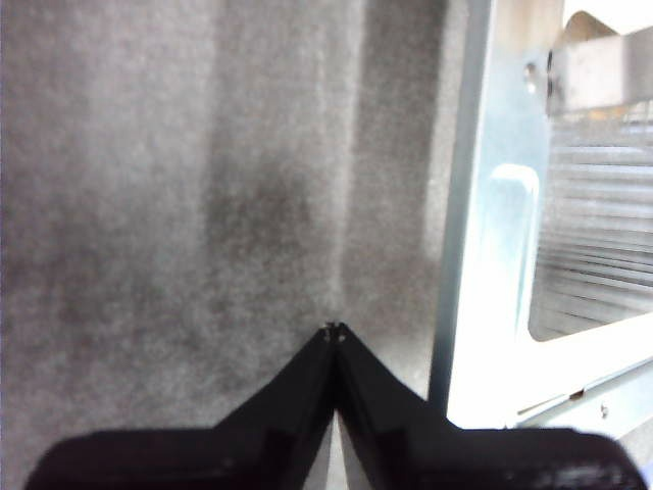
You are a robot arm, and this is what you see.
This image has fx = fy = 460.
In the actual world, the open door at (490, 255) is how far from the table at (154, 203)?
Answer:
8.7 centimeters
Can you tell how far the open door at (490, 255) is from the camera?
Answer:
12.8 centimeters
What depth would a depth sensor at the camera report for the table at (154, 203)?
Answer:
10.5 centimeters
How far back is the spot at pixel (414, 356) relative to the spot at pixel (499, 264), as seen by the camera?
Answer:
3.4 centimeters
